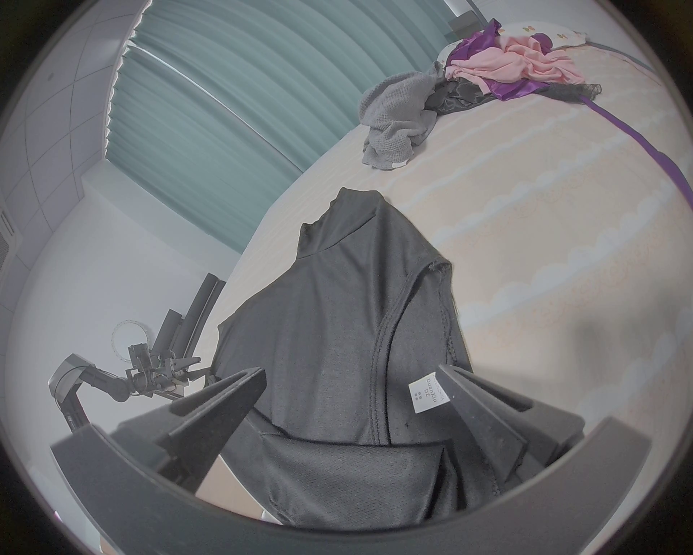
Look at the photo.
What is the distance between the camera and the point at (400, 258) (centimetres)? A rough figure will do.
Answer: The camera is 17 cm from the point at (400, 258).
Tell me the depth offset from the point at (428, 386) to the point at (265, 205). (Unit: centimetres) A rough figure will do.
Answer: 176 cm farther.
Which one's nearer, the point at (338, 157) or the point at (301, 416)?
Answer: Closer: the point at (301, 416)
Let me know the depth of the point at (251, 189). (Unit: centimetres) A rough figure will do.
Answer: That's 170 cm.
In this picture, how far from the camera is the point at (316, 324) (centimetres)? A rough figure will do.
Answer: Maybe 21 cm.
